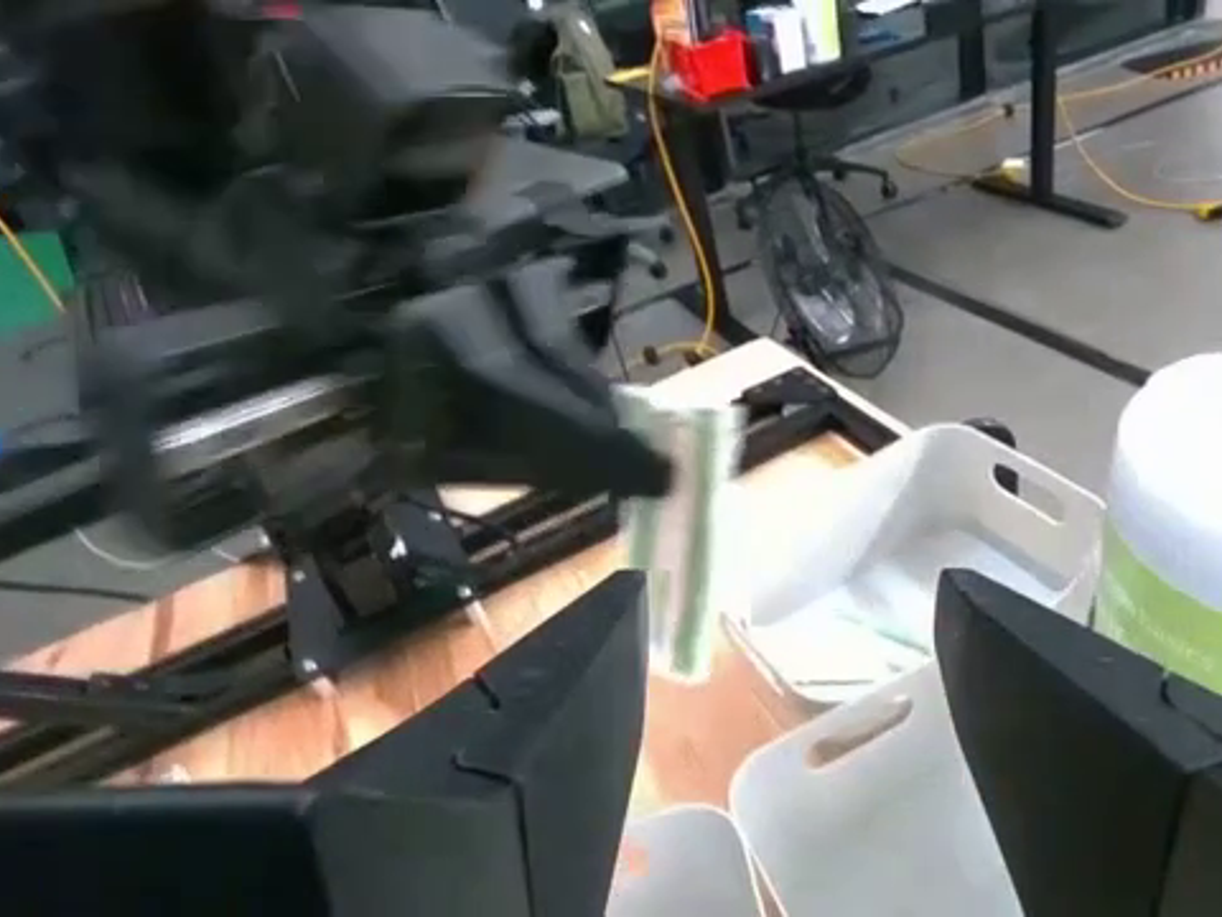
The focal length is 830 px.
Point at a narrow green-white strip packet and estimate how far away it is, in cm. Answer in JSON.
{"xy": [678, 526], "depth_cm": 23.0}
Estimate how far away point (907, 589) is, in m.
0.52
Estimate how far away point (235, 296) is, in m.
0.23
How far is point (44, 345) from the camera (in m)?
1.04
